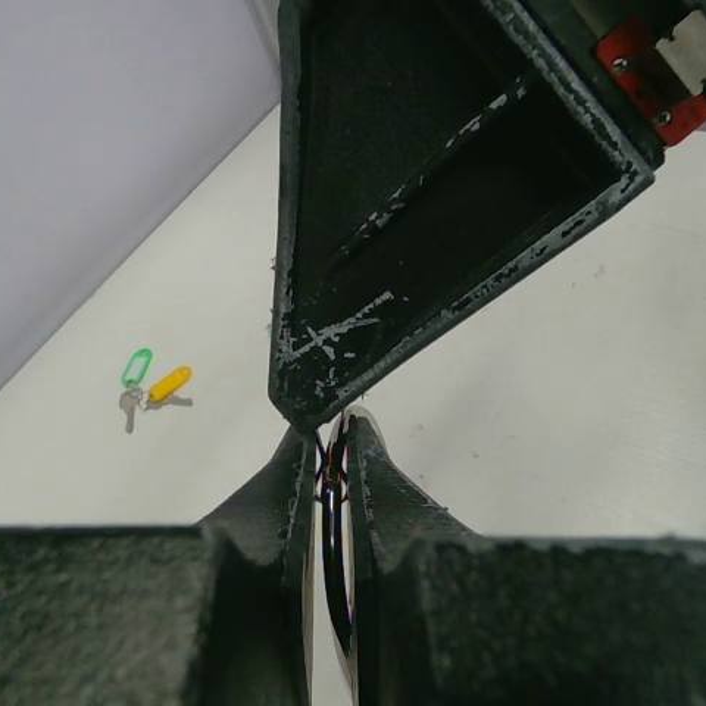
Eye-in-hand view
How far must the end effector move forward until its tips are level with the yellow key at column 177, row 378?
approx. 10.4 inches
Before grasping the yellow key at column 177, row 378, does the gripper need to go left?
yes
